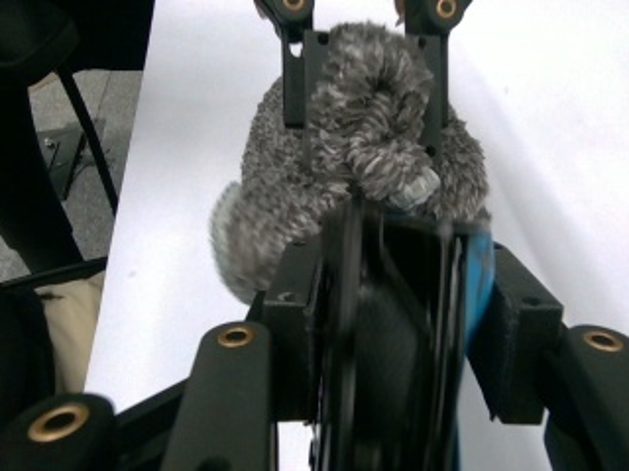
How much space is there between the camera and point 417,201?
96 mm

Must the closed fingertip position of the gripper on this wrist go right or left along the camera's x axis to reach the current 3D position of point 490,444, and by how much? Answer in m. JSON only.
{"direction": "right", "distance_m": 0.050}

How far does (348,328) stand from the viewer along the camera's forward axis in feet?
0.223

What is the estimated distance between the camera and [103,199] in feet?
3.975

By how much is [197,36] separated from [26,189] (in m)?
0.226

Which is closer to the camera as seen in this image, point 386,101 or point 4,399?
point 386,101

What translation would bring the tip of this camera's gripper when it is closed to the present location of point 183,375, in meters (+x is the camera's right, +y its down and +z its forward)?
(-0.074, 0.054, 0.077)

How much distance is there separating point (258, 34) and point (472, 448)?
0.334 meters

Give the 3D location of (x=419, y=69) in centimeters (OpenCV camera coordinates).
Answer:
(2.5, -3.9, 9.9)

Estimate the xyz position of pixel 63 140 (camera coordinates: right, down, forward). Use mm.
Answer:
(-752, -288, 1347)

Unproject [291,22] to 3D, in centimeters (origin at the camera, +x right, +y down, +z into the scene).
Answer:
(-0.6, -5.4, 10.9)

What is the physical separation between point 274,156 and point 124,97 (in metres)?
1.578

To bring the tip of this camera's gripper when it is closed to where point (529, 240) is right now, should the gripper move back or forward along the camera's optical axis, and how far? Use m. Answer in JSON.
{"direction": "forward", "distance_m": 0.103}

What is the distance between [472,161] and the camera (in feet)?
0.425

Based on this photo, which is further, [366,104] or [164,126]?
[164,126]

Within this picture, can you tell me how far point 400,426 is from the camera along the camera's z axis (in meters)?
0.069

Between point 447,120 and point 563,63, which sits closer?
point 447,120

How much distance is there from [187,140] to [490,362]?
248 millimetres

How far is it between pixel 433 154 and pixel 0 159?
422mm

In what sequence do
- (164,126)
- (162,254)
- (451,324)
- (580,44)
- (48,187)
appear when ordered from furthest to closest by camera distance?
1. (48,187)
2. (580,44)
3. (164,126)
4. (162,254)
5. (451,324)

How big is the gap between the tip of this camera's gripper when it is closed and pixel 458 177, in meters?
0.039

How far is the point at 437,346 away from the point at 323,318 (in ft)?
0.064

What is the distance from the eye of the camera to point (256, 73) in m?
0.321

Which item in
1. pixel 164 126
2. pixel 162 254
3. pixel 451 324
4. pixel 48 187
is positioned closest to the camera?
pixel 451 324

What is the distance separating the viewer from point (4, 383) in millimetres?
247

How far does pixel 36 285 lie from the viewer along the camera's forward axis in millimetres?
464

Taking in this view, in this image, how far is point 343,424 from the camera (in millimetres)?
69
